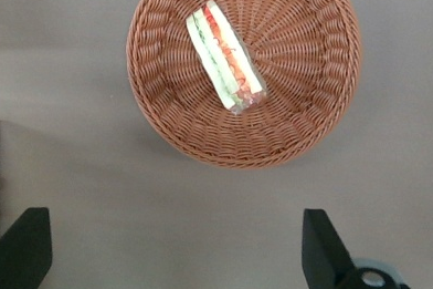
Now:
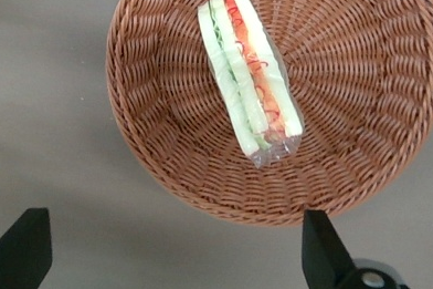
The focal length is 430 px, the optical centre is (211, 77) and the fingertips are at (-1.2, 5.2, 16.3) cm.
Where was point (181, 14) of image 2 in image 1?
[175, 26]
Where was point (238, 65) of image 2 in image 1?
[216, 53]
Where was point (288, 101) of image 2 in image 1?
[250, 70]
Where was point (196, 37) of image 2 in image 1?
[187, 40]
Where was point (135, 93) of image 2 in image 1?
[149, 85]
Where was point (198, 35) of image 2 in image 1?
[188, 39]
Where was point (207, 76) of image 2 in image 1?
[198, 67]
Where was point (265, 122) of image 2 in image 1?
[237, 86]
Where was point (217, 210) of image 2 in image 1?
[217, 161]
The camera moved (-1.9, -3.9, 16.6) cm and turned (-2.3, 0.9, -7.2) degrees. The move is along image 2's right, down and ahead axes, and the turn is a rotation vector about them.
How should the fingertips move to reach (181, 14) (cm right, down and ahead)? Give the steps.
In image 1: (175, 26)
Lens distortion: small, but the parallax is too slight for a reliable depth
Depth by eye ≈ 40.8 cm
Right of the camera = (x - centre x) × depth / focal length = (181 - 211) × 40.8 / 430 = -2.8 cm
Down from the camera = (y - centre y) × depth / focal length = (14 - 77) × 40.8 / 430 = -6.0 cm
Offset = (right, down, depth) - fingertips = (-2.8, -6.0, 40.8) - (-1.2, 5.2, 16.3) = (-1.6, -11.2, 24.5) cm
Between the fingers? no
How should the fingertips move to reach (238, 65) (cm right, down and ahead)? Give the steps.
In image 1: (216, 53)
Lens distortion: small
Corrected for the turn = (216, 53) rotated by (2.3, -0.9, 7.2) degrees = (213, 36)
Disparity in y = 36 - 65 = -29 px
Pixels from centre = 36 - 77 = -41 px
Depth = (focal length × move down - pixels from centre × move ahead) / disparity = (430 × (-3.9) - (-41) × 16.6) / (-29) = (-1677 - (-680.6)) / (-29) = -996.4 / (-29) = 34.4 cm
Right of the camera = (x - centre x) × depth / focal length = (238 - 211) × 34.4 / 430 = 2.2 cm
Down from the camera = (y - centre y) × depth / focal length = (65 - 77) × 34.4 / 430 = -1.0 cm
Offset = (right, down, depth) - fingertips = (2.2, -1.0, 34.4) - (-1.2, 5.2, 16.3) = (3.4, -6.2, 18.1) cm
Between the fingers? no
